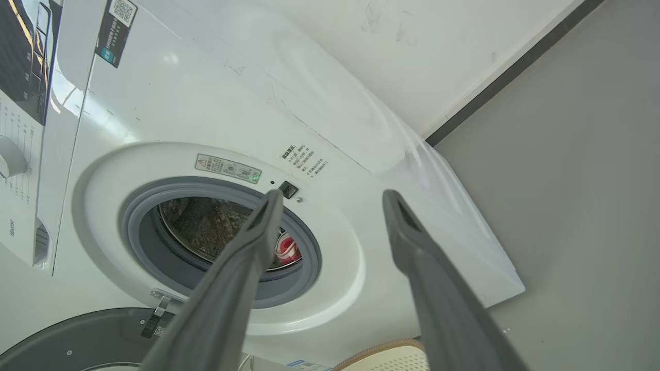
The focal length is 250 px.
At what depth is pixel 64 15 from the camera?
0.223 meters

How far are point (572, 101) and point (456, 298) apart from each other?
81.0 cm

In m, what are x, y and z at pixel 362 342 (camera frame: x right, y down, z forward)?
(0.082, 0.379, 0.594)

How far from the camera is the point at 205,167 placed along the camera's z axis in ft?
1.101

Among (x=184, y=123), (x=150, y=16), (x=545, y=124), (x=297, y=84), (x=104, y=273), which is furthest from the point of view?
(x=545, y=124)

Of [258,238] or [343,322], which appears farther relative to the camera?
[343,322]

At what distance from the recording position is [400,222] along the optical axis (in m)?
0.093

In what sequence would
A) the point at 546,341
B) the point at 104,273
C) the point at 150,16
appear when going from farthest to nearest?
the point at 104,273 → the point at 546,341 → the point at 150,16

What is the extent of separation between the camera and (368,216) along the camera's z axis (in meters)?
0.352

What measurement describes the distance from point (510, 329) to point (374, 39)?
788 millimetres

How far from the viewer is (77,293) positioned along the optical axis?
19.76 inches

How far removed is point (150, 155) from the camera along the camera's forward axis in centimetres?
32.5

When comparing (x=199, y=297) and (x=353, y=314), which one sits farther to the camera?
(x=353, y=314)

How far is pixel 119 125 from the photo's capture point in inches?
11.21

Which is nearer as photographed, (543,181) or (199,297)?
(199,297)

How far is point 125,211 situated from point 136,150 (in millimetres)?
135

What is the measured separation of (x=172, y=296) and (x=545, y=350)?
0.711m

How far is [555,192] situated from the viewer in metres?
0.527

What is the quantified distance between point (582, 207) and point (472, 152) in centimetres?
34.7

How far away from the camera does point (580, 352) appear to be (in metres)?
0.368

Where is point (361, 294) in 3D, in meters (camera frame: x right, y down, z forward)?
(0.062, 0.205, 0.466)

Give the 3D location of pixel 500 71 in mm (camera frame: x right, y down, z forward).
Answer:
(533, -344, 771)

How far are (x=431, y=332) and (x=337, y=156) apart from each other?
0.243 meters
